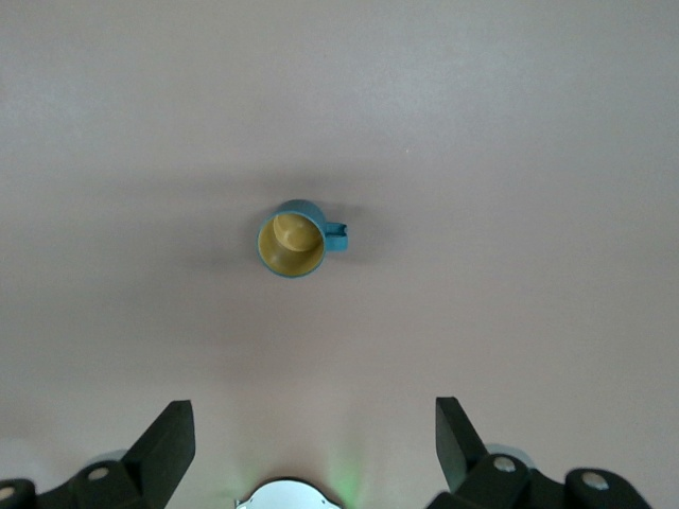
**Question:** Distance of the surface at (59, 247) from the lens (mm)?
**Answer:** 590 millimeters

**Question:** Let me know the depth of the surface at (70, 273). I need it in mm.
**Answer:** 601 millimeters

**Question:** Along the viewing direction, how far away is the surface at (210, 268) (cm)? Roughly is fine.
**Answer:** 59 centimeters

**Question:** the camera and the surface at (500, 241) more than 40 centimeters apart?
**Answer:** yep

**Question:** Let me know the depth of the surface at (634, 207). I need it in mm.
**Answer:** 546 millimeters

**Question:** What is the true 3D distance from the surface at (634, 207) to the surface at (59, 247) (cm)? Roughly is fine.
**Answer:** 81 centimeters

